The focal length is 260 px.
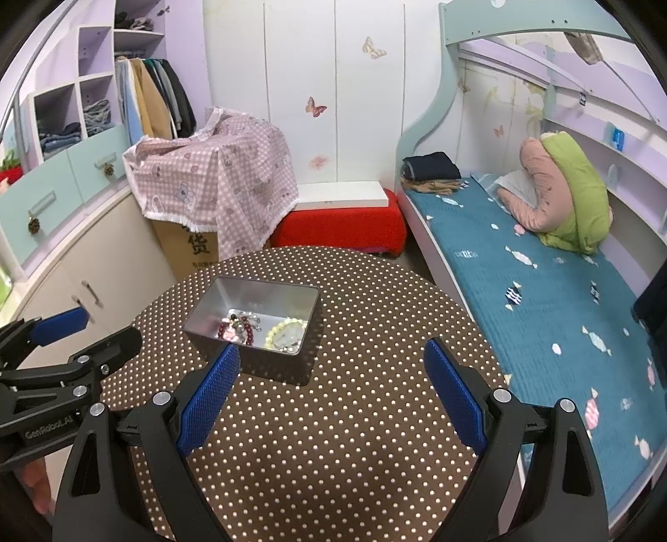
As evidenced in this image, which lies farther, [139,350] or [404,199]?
[404,199]

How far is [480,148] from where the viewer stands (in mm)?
1386

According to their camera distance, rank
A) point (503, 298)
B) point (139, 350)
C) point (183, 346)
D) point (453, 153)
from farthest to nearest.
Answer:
point (453, 153) → point (503, 298) → point (183, 346) → point (139, 350)

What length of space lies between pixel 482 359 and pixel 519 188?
135.2 cm

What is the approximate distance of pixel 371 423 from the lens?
0.783 ft

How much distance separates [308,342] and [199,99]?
1.62 metres

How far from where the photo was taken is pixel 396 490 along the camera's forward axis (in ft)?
0.59

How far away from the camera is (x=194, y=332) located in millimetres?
253

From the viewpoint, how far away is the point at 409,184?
1394 mm

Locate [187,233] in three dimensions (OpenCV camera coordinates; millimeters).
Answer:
(-623, -191, 1005)

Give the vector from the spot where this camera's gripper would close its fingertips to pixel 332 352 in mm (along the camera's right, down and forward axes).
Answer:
(3, 57, 182)

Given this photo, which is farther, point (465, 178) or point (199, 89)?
point (465, 178)

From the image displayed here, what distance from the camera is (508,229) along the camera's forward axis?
1.06m

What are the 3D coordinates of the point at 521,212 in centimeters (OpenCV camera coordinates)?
(103.9, -35.1, 107.5)

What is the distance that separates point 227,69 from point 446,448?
1814mm

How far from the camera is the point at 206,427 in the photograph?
0.231 feet

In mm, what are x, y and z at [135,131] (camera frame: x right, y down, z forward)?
(-888, -670, 787)

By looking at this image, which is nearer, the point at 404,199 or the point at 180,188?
the point at 180,188

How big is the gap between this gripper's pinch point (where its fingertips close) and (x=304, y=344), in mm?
126

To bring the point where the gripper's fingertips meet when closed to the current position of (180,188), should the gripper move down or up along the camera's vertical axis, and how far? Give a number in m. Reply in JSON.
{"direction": "up", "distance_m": 0.380}

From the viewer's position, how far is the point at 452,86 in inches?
44.24

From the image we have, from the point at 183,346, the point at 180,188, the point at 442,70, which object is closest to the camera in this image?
the point at 183,346

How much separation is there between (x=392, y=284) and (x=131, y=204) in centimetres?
106.7

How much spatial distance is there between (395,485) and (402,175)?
156.8cm

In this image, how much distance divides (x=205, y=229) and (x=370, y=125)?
1.15 meters

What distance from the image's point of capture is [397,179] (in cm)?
156.3

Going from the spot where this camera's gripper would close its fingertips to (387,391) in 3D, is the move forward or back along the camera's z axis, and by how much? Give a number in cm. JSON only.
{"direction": "forward", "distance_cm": 13.6}
